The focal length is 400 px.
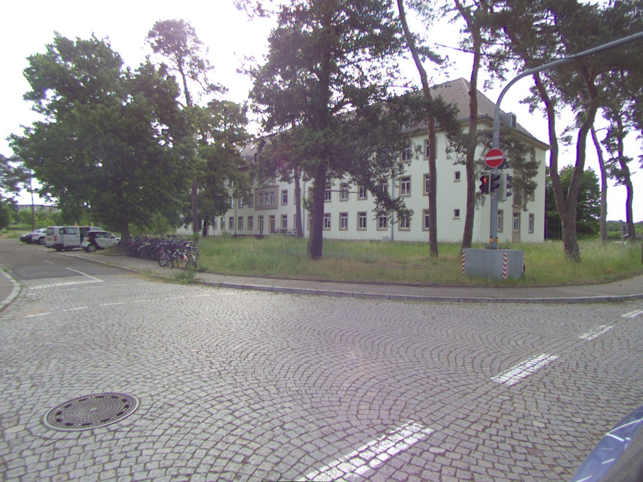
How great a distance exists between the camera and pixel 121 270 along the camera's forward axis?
15.2 meters

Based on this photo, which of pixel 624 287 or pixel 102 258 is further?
pixel 102 258

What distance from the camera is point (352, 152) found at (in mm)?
12928

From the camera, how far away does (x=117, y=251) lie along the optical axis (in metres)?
24.3

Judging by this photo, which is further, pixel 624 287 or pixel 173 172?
pixel 173 172

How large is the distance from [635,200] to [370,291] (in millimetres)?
40995

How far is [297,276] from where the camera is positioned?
12.8 m

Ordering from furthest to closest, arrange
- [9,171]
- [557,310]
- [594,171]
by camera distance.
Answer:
[594,171]
[9,171]
[557,310]

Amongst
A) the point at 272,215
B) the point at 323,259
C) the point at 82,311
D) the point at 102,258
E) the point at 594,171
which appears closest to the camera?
the point at 82,311

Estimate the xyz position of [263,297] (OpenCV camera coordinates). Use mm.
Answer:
(-1376, 1286, 9414)

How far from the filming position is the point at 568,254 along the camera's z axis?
17428mm

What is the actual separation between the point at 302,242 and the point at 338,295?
47.8 ft

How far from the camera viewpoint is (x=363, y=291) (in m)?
10.6

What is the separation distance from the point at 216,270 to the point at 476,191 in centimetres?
1061

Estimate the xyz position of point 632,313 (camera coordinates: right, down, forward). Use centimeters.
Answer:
(627, 141, 849)

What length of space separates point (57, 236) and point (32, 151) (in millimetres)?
10330

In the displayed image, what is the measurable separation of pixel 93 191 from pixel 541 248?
26.3 meters

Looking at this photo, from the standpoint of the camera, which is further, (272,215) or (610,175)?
(272,215)

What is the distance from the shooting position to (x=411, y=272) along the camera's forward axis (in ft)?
43.5

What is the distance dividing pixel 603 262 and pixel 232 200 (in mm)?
58959

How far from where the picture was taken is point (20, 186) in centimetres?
7358

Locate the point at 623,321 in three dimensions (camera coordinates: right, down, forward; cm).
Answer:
(541, 139, 752)

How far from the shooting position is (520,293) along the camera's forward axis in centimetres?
1083
